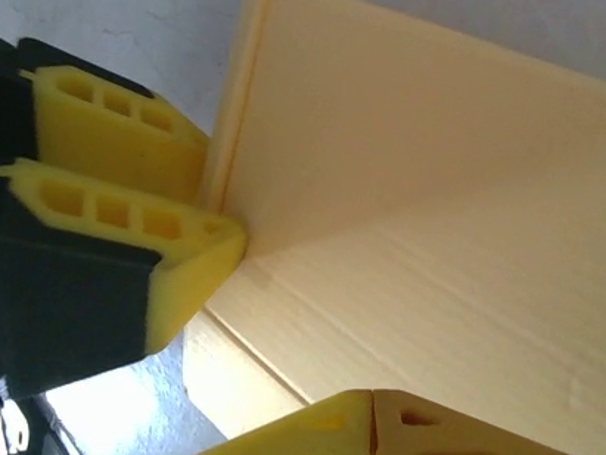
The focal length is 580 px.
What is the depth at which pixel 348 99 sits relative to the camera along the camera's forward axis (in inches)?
5.47

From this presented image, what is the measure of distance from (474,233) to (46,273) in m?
0.090

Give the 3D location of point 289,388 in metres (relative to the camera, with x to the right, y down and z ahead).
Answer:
(-0.003, 0.044, 0.162)

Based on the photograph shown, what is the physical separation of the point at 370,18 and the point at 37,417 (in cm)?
35.0

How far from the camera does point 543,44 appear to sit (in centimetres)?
14.3

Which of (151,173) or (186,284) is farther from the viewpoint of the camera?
(151,173)

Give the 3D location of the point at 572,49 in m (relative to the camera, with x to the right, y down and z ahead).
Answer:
(0.068, -0.045, 0.137)

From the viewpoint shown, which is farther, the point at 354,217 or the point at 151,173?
the point at 151,173

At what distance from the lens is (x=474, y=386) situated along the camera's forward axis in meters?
0.123

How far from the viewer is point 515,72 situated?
0.368ft

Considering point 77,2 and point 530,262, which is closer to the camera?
point 530,262

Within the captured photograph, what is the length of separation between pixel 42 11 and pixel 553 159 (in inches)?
12.67

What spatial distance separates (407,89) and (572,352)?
2.59 inches

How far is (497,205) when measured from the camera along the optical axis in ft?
0.384

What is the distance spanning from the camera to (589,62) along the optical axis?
0.443 ft

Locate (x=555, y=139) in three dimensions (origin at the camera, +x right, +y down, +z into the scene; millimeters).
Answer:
(50, -17, 109)

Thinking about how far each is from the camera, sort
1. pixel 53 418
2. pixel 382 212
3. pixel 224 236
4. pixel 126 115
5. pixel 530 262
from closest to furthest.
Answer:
pixel 530 262, pixel 382 212, pixel 224 236, pixel 126 115, pixel 53 418

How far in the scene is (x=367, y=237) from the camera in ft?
0.456

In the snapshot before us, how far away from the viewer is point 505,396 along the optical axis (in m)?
0.119

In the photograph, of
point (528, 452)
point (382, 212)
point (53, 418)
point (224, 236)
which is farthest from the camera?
point (53, 418)

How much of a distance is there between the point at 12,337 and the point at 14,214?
3.1 centimetres

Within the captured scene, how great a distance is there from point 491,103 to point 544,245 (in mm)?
31

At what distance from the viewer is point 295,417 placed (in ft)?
0.269
